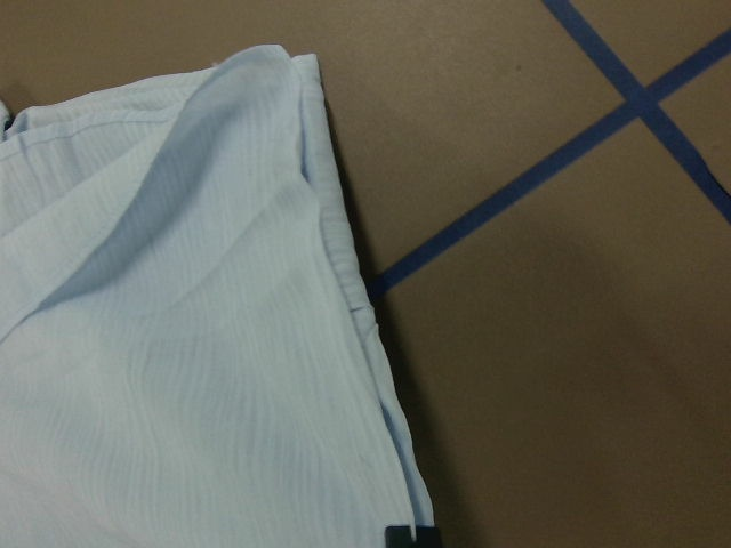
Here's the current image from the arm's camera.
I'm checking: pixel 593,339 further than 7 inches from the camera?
yes
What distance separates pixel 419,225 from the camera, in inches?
10.8 inches
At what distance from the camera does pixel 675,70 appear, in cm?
24.9 centimeters
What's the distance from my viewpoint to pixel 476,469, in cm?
25.8 centimeters
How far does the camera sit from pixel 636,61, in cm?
25.4 centimeters
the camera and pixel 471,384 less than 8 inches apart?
no
